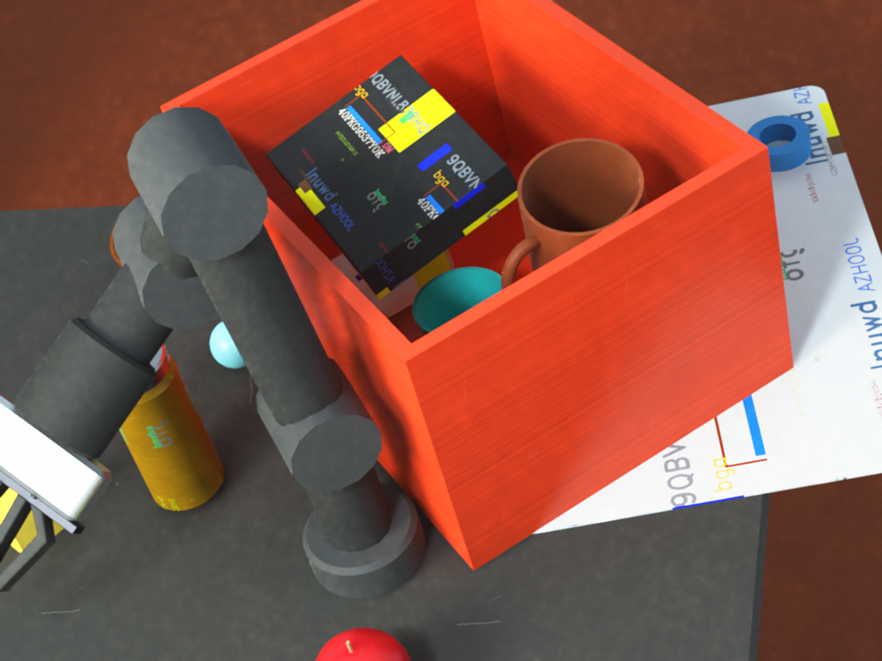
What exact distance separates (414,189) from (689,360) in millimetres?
249

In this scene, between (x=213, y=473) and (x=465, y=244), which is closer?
(x=213, y=473)

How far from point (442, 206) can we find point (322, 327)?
5.10 inches

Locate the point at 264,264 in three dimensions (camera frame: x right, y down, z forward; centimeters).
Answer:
(-11.0, -4.2, 110.8)

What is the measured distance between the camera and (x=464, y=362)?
3.864 feet

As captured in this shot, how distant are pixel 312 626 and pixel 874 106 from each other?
1.688 meters

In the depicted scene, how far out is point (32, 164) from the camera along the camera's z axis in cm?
308.2

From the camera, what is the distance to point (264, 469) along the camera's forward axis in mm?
1421

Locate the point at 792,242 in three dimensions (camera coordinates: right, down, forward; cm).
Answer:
(29.4, -7.3, 147.4)

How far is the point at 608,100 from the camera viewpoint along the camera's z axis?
138.8 cm

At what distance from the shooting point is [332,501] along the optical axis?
1.253 metres

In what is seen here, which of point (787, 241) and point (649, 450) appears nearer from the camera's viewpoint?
point (649, 450)

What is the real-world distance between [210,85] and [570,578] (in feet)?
1.630

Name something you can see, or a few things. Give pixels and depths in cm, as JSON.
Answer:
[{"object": "jar", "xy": [172, 441], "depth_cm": 135.1}]

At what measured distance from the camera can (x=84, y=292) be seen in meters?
1.638

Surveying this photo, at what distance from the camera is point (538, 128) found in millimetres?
1547

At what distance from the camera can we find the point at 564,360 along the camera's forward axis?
1.229m

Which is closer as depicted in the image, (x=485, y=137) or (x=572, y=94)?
(x=572, y=94)
